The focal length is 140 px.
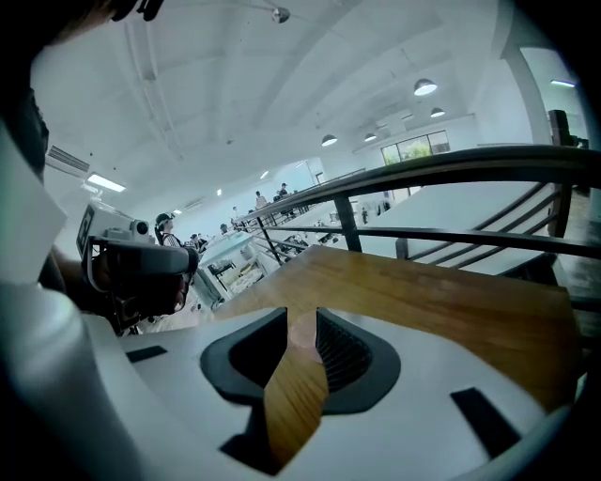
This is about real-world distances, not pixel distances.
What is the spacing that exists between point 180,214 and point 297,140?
4.83m

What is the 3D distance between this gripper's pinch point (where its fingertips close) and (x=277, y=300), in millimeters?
426

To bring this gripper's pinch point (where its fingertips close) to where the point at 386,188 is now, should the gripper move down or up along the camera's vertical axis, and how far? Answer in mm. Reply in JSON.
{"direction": "up", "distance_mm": 224}

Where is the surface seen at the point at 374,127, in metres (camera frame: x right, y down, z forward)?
(3.223, -4.810, 4.686)

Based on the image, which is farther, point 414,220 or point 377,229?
point 414,220

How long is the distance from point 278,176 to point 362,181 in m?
5.09

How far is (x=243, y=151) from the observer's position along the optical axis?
12.894 feet

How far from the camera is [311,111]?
371.1cm

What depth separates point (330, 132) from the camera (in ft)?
16.13

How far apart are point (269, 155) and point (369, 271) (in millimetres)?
5059

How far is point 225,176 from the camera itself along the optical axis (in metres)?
3.97

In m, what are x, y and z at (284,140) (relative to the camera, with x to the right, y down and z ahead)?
(-0.520, -3.468, 4.343)

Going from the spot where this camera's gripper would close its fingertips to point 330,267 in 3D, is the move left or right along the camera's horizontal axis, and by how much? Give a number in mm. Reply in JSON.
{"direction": "right", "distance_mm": 133}

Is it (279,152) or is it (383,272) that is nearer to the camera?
(383,272)

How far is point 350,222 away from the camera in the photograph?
2.088ft

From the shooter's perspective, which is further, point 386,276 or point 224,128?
point 224,128

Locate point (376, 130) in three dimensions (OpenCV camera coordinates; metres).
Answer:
(3.303, -4.689, 4.713)

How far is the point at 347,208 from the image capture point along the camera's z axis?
616 millimetres

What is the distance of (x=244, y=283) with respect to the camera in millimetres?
1295

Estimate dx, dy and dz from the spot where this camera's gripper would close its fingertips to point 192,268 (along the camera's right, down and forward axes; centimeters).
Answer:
(-9.4, -2.6, 0.8)

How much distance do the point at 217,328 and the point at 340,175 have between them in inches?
259.10

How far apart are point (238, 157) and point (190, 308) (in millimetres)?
4313

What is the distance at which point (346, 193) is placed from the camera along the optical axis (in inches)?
22.03

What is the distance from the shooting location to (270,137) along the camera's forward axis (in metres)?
4.12

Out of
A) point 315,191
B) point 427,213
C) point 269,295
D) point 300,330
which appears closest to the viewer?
point 300,330

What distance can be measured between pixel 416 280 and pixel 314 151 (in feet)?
19.13

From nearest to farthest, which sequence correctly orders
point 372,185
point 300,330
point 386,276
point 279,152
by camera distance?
point 300,330 < point 386,276 < point 372,185 < point 279,152
